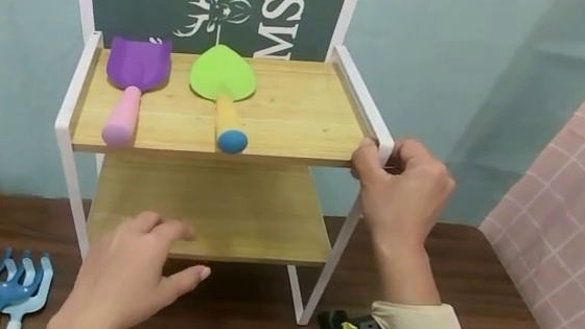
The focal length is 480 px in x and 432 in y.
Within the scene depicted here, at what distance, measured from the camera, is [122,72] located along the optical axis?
494 mm

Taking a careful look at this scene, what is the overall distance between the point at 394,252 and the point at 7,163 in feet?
1.974

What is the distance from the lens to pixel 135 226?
14.34 inches

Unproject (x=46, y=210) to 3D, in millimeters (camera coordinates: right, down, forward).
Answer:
(-407, 84, 736)

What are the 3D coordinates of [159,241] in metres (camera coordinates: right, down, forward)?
(-0.101, 0.065, 0.357)

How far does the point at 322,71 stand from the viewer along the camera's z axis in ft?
1.952

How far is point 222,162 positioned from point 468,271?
441 mm

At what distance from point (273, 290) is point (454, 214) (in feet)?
1.243

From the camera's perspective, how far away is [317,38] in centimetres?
63.5

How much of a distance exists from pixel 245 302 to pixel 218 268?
6.5cm

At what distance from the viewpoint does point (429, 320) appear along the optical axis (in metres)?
0.401

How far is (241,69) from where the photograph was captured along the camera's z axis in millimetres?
533

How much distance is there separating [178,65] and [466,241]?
2.010ft

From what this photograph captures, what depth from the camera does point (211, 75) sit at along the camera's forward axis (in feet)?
1.690

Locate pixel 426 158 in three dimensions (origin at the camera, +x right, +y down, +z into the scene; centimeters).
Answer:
(10.4, -0.5, 43.1)

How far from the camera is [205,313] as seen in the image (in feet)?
2.186

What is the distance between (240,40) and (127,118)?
25.8cm

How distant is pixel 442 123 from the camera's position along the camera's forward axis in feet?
2.553
